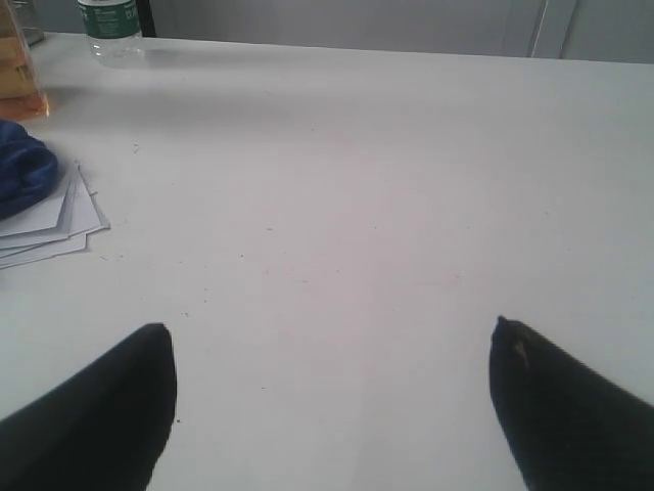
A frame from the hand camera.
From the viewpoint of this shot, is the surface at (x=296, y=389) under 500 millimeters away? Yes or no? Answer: Yes.
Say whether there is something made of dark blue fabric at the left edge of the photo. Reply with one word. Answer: Yes
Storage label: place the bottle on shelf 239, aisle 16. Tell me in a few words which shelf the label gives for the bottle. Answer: Shelf 239
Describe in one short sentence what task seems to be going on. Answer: The task isn't clear yet, as the open gripper is empty and over a bare stretch of the surface.
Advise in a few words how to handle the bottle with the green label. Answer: Grip its sides gently, keep it upright
